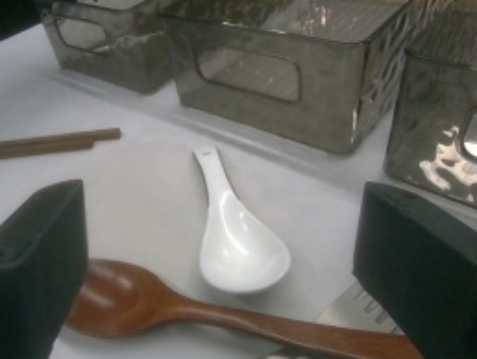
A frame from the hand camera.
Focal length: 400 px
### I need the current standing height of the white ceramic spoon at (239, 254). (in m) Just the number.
0.020

